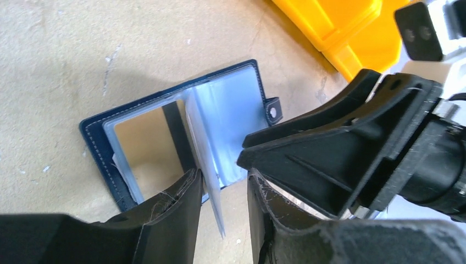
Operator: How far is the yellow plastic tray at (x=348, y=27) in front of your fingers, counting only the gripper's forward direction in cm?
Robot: 17.6 cm
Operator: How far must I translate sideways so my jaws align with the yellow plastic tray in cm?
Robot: right 13.0 cm
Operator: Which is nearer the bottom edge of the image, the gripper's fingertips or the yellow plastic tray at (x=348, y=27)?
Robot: the gripper's fingertips
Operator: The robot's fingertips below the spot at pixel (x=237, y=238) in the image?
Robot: no
